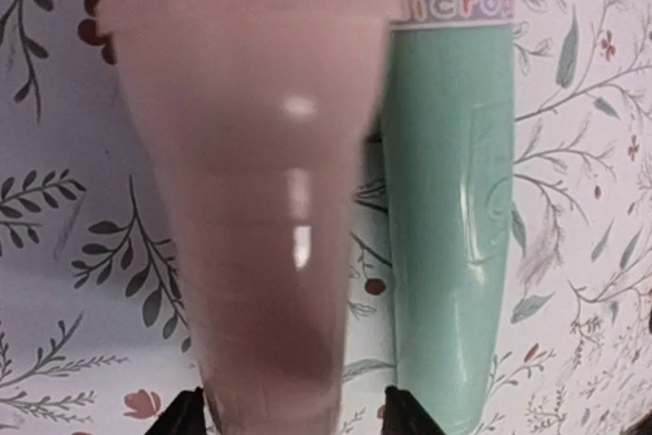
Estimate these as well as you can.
<question>Scanning the image from right to left, is the pink microphone near (x=250, y=6) passed before the mint microphone near (x=449, y=110)?</question>
<answer>no</answer>
<question>Which direction, left or right as seen by the camera, moves the mint microphone near (x=449, y=110) horizontally farther from the pink microphone near (x=250, y=6)?</question>
<answer>right</answer>
